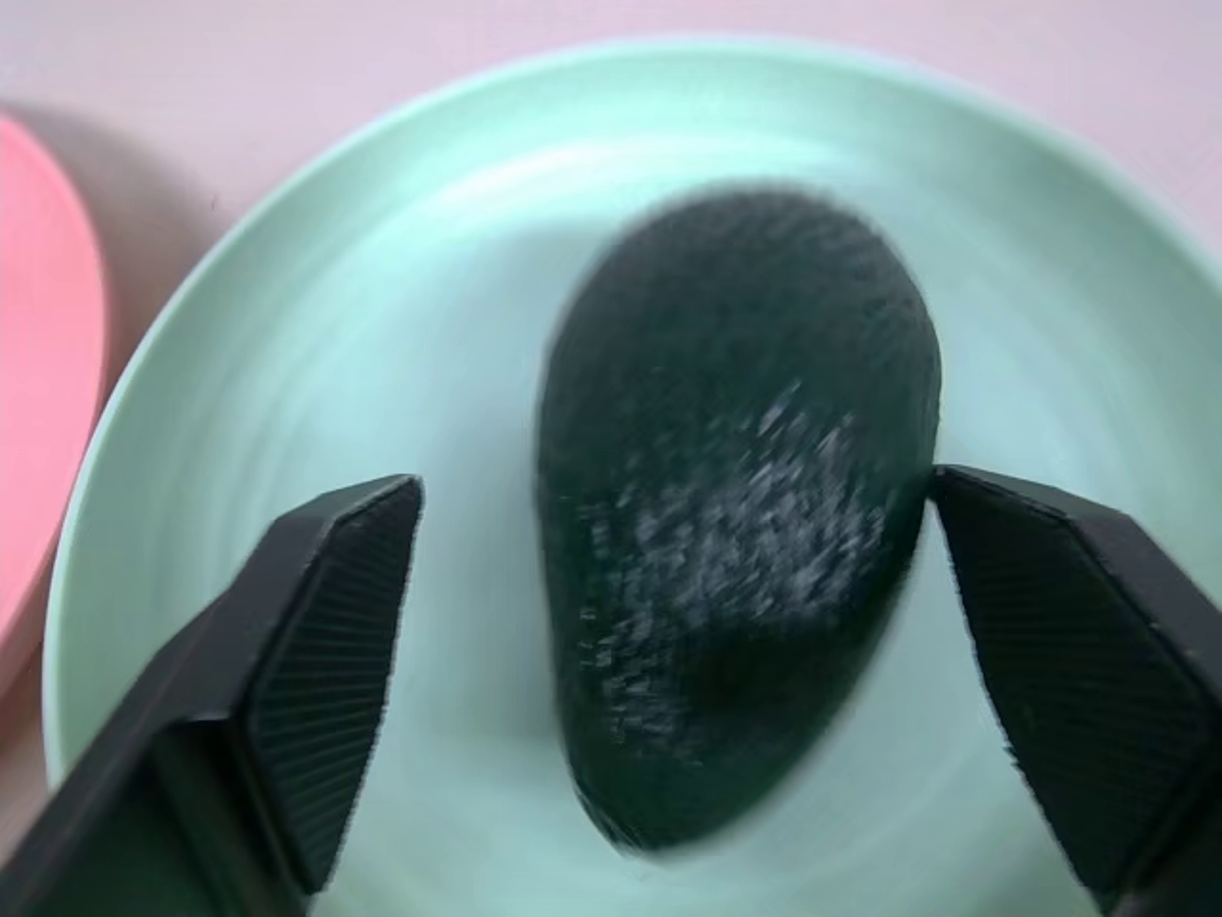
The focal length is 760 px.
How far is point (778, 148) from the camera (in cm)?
15.6
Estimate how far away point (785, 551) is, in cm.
8.3
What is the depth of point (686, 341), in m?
0.091
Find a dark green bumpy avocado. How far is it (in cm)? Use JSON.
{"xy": [736, 495], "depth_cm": 8.4}
